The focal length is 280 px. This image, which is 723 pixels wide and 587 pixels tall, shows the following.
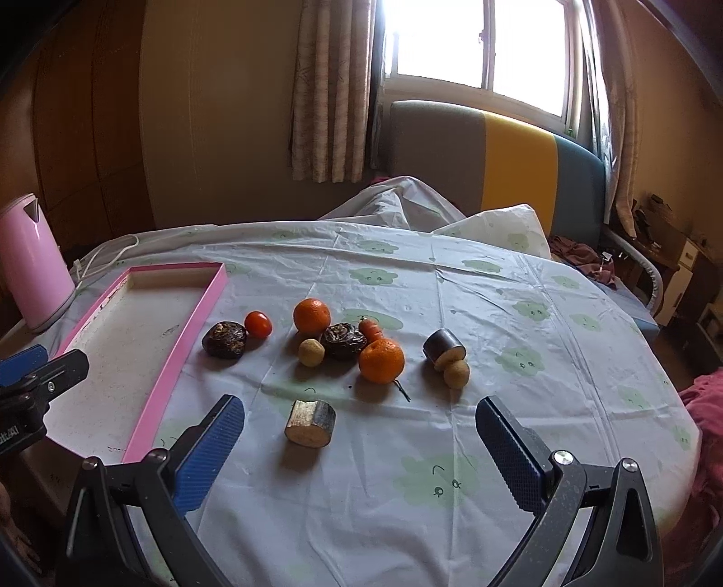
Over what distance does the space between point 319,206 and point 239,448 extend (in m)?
1.28

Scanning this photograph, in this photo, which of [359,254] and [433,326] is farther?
[359,254]

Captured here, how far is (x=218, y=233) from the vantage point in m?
0.46

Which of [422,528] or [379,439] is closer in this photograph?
[422,528]

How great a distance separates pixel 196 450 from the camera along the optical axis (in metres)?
0.07

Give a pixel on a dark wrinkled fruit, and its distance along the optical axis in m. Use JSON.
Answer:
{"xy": [224, 339], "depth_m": 0.244}

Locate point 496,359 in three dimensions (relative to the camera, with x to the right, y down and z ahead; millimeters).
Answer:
(146, 47, 269)

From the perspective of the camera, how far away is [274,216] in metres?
1.33

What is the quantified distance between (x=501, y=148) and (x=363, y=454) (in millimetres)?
1177

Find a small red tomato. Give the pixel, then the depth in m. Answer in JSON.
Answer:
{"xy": [259, 324], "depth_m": 0.268}

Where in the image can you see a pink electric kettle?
(32,271)

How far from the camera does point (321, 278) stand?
37.6cm

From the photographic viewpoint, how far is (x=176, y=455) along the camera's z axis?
0.205 feet

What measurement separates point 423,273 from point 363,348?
18.9cm

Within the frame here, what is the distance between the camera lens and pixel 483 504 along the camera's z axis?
0.491 feet

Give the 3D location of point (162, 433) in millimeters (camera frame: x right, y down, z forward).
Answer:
(-166, 99, 175)

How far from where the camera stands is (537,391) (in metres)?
0.23

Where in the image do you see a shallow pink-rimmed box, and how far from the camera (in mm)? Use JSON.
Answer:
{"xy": [199, 325], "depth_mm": 275}

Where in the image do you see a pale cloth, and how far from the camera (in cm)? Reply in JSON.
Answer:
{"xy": [497, 361], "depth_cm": 26.7}

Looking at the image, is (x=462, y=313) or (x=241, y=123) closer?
(x=462, y=313)

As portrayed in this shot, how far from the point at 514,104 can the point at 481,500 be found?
150.4 centimetres

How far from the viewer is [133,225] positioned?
1193mm
